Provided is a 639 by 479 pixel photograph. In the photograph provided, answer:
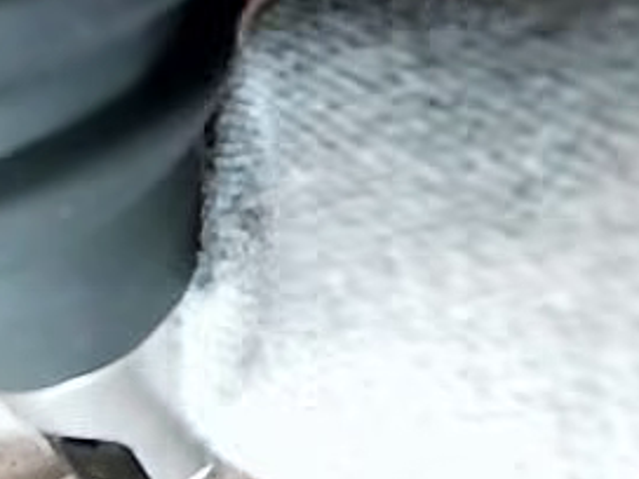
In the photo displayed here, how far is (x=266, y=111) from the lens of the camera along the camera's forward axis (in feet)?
0.237

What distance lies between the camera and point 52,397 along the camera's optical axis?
0.261 feet

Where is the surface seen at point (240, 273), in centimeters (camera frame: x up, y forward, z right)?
(-0.4, 7.8, -0.9)

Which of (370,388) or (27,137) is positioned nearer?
(27,137)

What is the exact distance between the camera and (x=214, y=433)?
0.284ft

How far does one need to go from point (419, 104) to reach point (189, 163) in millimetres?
23

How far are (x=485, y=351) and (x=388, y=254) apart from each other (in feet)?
0.042

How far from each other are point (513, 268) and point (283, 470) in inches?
1.49

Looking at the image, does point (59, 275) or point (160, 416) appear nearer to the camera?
point (59, 275)

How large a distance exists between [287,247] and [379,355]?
0.57 inches

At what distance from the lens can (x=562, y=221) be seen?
2.51 inches

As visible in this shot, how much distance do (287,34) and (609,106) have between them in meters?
0.031

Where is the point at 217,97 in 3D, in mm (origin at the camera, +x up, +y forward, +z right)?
(13, 66, -10)

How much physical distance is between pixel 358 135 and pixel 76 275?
30 mm

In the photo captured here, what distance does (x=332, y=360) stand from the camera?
7.7 cm

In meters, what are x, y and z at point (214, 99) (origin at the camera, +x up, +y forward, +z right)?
(0.013, 0.067, -0.010)

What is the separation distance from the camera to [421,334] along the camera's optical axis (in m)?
0.071

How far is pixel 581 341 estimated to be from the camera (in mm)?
65

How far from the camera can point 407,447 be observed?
0.076 meters

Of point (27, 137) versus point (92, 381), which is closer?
point (27, 137)

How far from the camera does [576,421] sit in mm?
67
